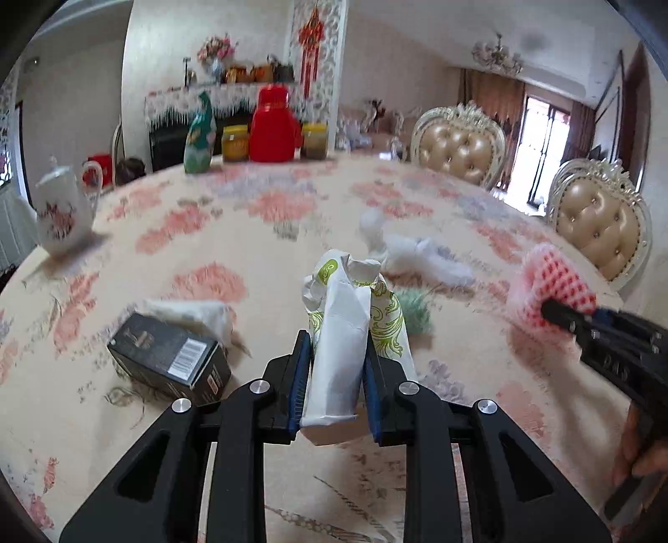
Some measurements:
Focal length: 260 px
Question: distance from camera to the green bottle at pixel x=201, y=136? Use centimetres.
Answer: It's about 53.4 cm away.

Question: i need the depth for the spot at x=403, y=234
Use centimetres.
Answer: Somewhere near 37.1 cm.

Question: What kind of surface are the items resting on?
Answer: They are on a table covered with a pale floral tablecloth.

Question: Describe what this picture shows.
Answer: Black gripper jaws hold a white and green patterned packet over a table with a small dark box, crumpled plastic and other household items, while a second gripper is held at the right.

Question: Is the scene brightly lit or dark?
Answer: It is brightly lit, with daylight coming in from the back of the room.

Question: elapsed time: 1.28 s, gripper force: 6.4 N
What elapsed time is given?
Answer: 1.28 s

